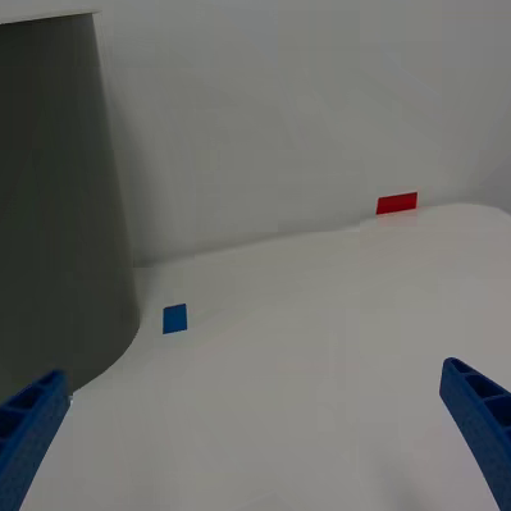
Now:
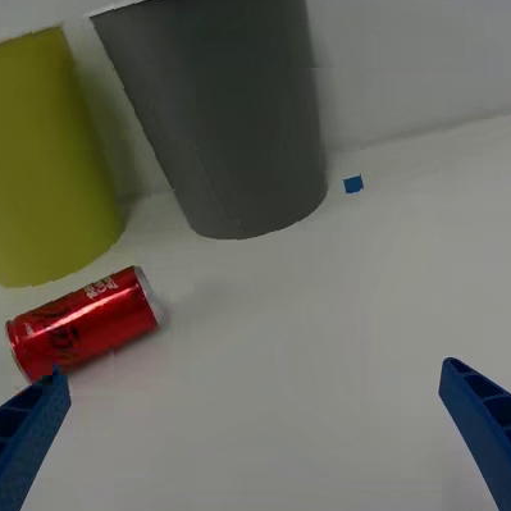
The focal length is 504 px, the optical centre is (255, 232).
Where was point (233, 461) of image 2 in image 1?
out of view
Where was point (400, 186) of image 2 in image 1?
[233, 324]
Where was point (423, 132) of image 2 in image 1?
[267, 239]
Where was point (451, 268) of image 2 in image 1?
[293, 491]
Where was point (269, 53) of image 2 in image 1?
[26, 155]
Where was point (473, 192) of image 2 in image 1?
[323, 341]
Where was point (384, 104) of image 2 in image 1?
[220, 205]
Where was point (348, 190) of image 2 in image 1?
[167, 329]
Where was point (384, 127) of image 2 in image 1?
[221, 232]
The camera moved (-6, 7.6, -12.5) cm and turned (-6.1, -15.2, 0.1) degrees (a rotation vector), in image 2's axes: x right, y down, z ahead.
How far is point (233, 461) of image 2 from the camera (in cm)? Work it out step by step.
Same point in image 1: out of view, so can't triangulate
Depth ≈ 27.3 cm
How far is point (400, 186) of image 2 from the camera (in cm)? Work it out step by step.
Same point in image 1: (233, 324)
Lens distortion: small
With the camera's turn undone = (233, 324) rotated by (6.1, 15.2, -0.1) degrees = (368, 271)
Parallax in y = 271 − 186 = 85 px
Pixels from centre = 271 − 232 = 39 px
Depth = (focal length × move down − pixels from centre × move ahead) ÷ parallax = (504 × 7.6 − 39 × (-12.5)) ÷ 85 = (3830.4 − (-487.5)) ÷ 85 = 4317.9 ÷ 85 = 50.8 cm
